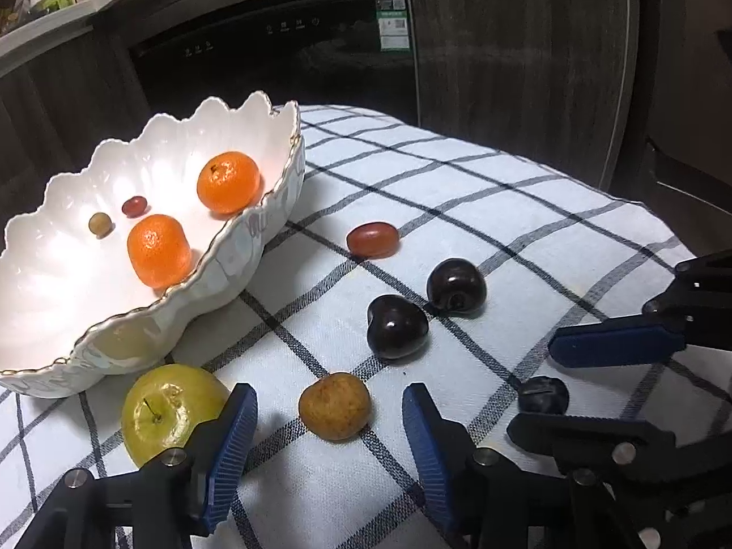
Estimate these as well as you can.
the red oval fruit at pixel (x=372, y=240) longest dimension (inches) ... 1.2
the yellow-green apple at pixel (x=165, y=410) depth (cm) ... 10.5
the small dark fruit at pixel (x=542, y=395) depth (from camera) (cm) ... 11.1
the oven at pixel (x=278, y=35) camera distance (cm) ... 43.8
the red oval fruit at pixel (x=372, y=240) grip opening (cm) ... 2.0
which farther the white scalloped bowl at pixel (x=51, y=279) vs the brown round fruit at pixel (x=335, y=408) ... white scalloped bowl
